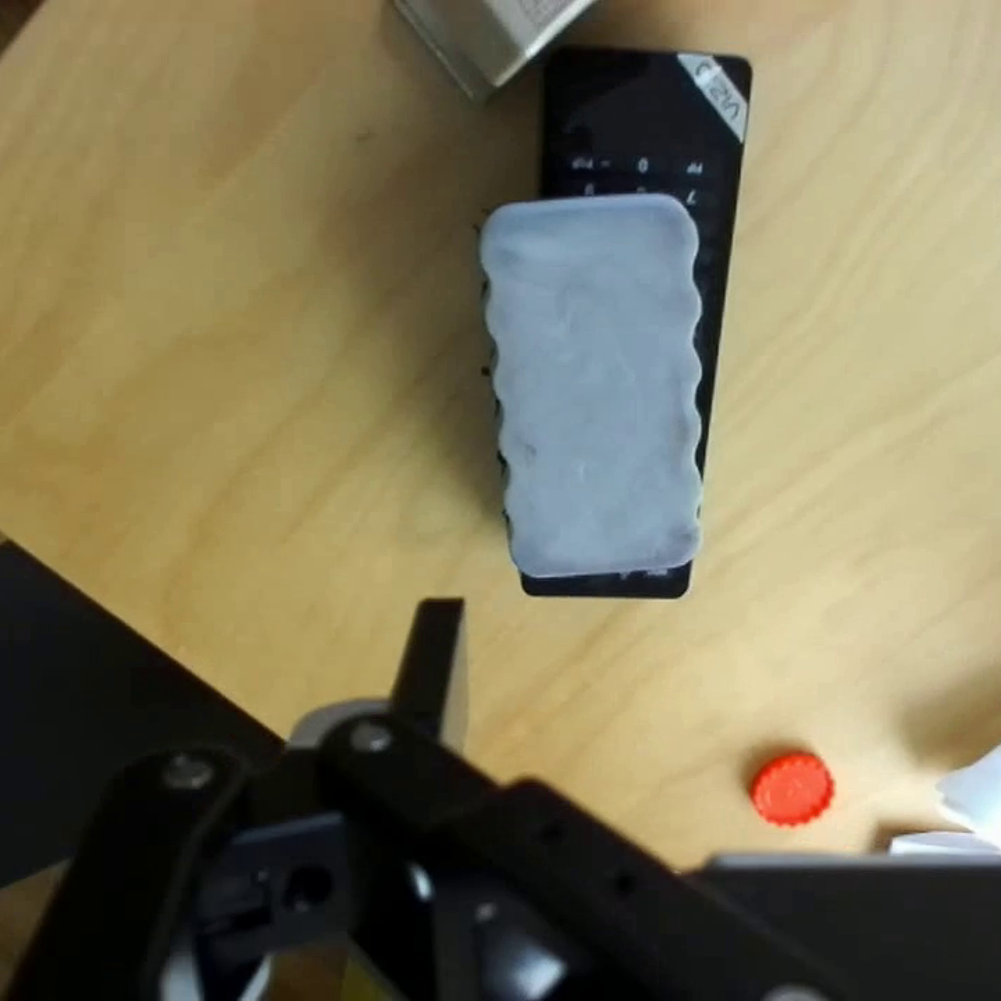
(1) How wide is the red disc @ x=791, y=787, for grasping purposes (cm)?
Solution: Approximately 3.2 cm.
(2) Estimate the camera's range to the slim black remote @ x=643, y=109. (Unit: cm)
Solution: Approximately 25.7 cm.
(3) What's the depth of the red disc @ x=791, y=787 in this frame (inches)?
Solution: Approximately 15.4 in.
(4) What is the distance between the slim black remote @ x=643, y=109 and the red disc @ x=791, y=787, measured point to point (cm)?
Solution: Approximately 25.6 cm.
